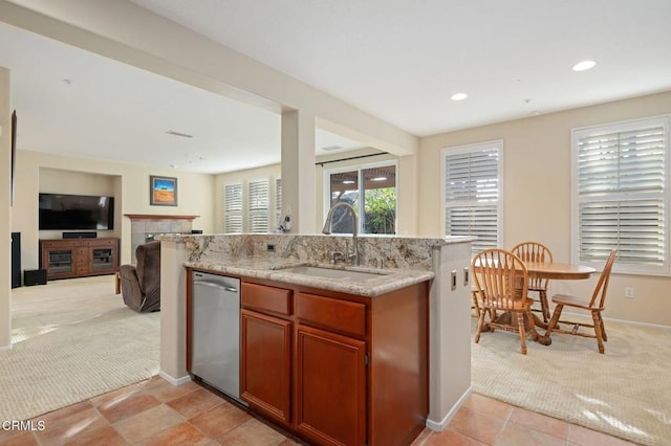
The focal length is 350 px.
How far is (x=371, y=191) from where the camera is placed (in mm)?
6777

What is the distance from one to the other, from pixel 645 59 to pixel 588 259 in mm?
2339

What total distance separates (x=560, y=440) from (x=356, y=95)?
11.8 ft

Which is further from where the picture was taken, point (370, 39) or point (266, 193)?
point (266, 193)

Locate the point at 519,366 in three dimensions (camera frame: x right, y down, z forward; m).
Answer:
(1.54, 1.20, 2.89)

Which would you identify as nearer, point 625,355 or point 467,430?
point 467,430

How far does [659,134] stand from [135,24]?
536 cm

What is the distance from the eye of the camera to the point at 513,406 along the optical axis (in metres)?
2.27

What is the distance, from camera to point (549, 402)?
231 centimetres

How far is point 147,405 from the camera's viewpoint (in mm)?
2291

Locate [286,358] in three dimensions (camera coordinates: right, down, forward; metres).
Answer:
(-0.27, 0.75, 1.91)

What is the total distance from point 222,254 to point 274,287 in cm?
104

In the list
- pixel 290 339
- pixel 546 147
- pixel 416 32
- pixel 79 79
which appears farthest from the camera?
pixel 546 147

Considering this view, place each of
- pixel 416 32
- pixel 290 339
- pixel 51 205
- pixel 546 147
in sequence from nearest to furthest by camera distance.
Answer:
1. pixel 290 339
2. pixel 416 32
3. pixel 546 147
4. pixel 51 205

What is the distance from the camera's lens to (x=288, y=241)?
2918 mm

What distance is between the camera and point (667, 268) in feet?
13.0

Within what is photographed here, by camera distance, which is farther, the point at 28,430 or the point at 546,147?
the point at 546,147

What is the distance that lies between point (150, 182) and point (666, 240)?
974 centimetres

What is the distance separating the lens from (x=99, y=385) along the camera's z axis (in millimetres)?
2557

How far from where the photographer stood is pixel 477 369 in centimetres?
286

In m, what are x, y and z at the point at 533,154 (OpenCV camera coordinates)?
(2.73, -0.95, 4.79)

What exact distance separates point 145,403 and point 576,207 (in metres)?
5.08

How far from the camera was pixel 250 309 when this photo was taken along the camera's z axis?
2154mm
